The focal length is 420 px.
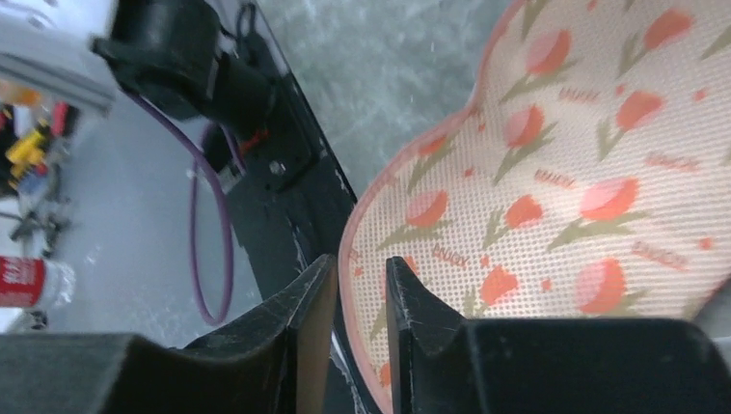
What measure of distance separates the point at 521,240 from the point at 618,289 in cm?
5.4

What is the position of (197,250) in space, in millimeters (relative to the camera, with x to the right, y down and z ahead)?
(-175, 45, 438)

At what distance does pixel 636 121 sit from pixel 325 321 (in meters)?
0.195

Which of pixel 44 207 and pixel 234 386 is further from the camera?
pixel 44 207

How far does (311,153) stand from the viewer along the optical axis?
1.211 ft

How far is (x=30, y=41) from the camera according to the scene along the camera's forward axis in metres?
0.294

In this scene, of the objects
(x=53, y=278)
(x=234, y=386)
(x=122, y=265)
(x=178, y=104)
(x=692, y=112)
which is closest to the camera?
(x=234, y=386)

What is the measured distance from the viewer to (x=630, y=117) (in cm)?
21.6

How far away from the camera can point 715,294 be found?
20.0 centimetres

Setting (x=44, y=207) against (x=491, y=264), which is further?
(x=44, y=207)

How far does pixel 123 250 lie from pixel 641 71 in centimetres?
55.1

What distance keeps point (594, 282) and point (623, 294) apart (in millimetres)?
14

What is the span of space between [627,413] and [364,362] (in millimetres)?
240

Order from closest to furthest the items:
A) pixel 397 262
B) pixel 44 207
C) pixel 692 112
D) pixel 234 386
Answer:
pixel 234 386 < pixel 397 262 < pixel 692 112 < pixel 44 207

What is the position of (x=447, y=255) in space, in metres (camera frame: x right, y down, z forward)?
(0.050, 0.029, 0.250)

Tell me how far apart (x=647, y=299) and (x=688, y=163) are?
67 millimetres

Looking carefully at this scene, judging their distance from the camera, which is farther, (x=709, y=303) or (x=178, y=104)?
(x=178, y=104)

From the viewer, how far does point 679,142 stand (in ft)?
0.645

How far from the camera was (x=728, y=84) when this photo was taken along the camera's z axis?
189 millimetres

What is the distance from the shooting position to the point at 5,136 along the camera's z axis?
1.033 metres

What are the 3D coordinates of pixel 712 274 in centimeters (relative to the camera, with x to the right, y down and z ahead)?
(15.4, 3.0, 18.0)

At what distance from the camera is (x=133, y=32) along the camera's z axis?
303 millimetres

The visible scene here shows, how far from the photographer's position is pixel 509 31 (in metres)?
0.255
